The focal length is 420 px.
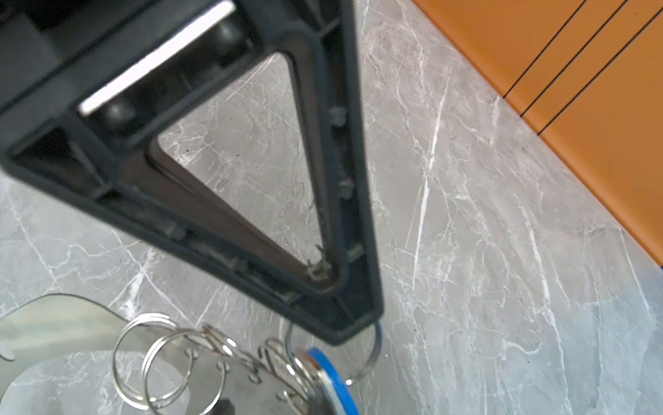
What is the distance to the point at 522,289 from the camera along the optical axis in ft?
1.388

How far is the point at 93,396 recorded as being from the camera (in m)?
0.231

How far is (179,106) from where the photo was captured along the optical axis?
0.232 feet

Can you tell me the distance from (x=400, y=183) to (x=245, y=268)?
1.193ft

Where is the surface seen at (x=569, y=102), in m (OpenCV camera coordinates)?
(0.310, -0.134, 0.611)

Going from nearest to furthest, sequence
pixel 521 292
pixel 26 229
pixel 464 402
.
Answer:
1. pixel 26 229
2. pixel 464 402
3. pixel 521 292

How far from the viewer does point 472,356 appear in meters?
0.356

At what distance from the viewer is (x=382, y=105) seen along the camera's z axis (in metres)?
0.510

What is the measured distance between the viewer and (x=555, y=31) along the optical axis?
605 mm

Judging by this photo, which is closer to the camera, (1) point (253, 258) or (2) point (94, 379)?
(1) point (253, 258)

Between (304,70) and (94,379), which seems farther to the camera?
(94,379)

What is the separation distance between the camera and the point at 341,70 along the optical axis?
0.243 feet

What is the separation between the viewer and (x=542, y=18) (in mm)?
613

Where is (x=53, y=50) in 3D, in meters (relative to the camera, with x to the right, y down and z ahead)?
(-0.040, -0.021, 0.055)

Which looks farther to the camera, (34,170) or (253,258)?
(253,258)

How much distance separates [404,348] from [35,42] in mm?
319

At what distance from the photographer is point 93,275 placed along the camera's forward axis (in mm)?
266

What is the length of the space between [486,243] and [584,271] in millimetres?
111

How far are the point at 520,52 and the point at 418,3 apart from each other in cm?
21.5

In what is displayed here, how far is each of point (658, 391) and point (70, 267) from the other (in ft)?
1.585

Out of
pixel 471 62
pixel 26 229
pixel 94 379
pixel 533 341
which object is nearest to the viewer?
pixel 94 379

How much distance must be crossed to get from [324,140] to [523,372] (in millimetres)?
351

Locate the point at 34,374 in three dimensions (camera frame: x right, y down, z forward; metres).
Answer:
(-0.167, 0.088, 0.223)
